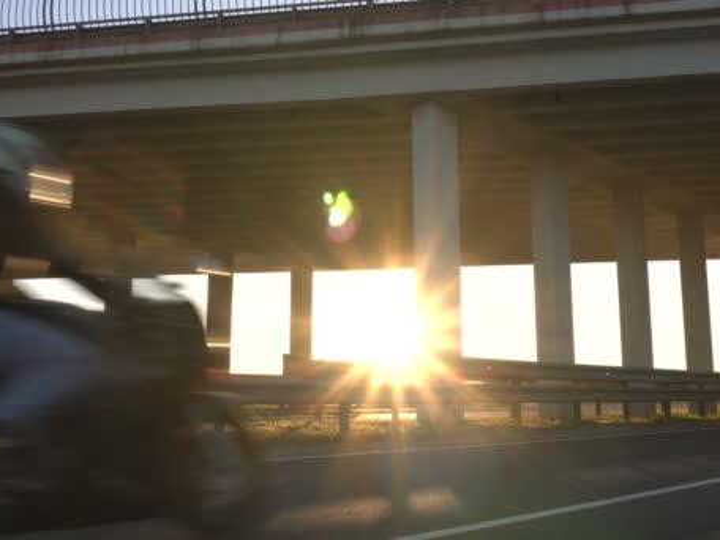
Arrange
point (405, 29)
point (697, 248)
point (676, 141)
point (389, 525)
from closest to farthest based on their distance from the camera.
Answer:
point (389, 525), point (405, 29), point (676, 141), point (697, 248)

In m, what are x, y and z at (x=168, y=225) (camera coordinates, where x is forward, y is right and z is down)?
(3.94, -0.85, -0.20)

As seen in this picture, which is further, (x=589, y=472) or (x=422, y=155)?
(x=422, y=155)

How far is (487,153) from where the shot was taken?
22.9 meters

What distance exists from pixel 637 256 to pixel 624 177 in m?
2.37

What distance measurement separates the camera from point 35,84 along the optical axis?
18423 mm

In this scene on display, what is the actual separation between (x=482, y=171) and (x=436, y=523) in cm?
2034

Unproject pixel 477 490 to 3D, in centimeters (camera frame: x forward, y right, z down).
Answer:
(651, 86, 161)

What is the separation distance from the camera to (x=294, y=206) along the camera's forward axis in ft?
97.2

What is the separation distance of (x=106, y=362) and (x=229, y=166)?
2149 centimetres

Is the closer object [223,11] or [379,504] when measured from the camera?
[379,504]

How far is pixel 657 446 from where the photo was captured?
10.9 metres

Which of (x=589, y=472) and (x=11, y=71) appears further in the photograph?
(x=11, y=71)

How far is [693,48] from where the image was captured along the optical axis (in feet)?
53.9

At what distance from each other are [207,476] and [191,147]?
1874 cm

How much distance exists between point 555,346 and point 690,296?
443 inches

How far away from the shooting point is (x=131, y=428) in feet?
11.9

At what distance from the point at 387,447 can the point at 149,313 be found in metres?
7.01

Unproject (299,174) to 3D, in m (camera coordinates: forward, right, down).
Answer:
(25.40, -1.73, -2.72)

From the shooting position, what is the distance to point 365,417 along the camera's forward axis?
21.4 metres

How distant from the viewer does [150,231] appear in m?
4.05

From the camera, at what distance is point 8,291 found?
3.70 meters

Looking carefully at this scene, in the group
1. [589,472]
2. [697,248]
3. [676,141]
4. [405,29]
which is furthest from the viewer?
[697,248]
